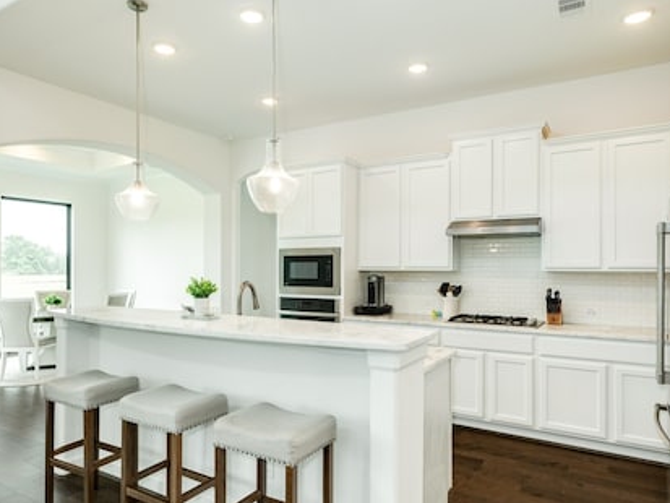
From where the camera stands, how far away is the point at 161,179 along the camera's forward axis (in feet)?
25.2

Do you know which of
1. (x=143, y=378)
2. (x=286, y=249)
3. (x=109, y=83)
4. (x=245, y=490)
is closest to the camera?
(x=245, y=490)

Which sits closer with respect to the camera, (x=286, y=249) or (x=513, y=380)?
(x=513, y=380)

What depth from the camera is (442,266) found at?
4.28 m

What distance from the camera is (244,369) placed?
7.90 feet

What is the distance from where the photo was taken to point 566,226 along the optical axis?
148 inches

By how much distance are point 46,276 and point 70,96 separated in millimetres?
4623

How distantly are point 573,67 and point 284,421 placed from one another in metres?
3.55

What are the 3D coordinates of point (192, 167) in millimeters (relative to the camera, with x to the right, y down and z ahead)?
(-1683, -974, 5471)

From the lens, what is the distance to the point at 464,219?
4143 millimetres

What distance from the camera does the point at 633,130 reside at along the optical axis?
3538mm

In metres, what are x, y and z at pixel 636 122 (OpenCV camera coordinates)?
(2.43, -1.04, 3.80)

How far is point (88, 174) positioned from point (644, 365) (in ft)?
26.4

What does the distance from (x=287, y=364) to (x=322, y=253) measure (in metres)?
2.48

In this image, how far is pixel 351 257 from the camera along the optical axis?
4.67m

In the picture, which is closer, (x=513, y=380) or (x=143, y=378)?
(x=143, y=378)

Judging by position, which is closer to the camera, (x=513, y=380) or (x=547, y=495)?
(x=547, y=495)

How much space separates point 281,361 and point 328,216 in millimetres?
2548

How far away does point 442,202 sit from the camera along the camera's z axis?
4.28 metres

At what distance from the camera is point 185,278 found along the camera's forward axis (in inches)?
290

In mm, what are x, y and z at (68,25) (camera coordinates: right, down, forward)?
(-1774, -1502, 3120)

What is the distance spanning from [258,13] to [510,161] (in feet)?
7.58

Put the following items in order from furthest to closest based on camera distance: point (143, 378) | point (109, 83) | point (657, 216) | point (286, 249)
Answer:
point (286, 249), point (109, 83), point (657, 216), point (143, 378)
